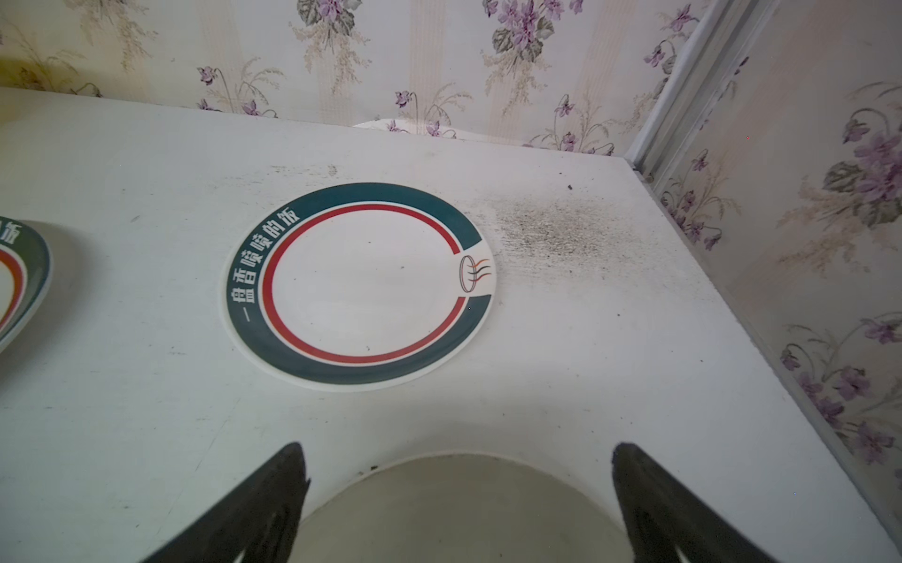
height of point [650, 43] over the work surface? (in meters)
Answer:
approx. 0.107 m
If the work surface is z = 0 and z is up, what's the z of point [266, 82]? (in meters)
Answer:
approx. 0.021 m
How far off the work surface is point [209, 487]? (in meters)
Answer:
approx. 0.000 m
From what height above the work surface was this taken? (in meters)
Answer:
approx. 0.180 m
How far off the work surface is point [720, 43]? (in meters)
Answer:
approx. 0.121 m
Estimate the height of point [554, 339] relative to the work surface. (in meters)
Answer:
approx. 0.000 m
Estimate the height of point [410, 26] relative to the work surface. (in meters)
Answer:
approx. 0.091 m
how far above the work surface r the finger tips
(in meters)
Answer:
approx. 0.077 m
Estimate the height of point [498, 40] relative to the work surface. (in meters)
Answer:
approx. 0.090 m
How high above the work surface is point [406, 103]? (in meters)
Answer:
approx. 0.015 m
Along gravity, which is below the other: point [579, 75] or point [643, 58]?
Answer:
point [579, 75]
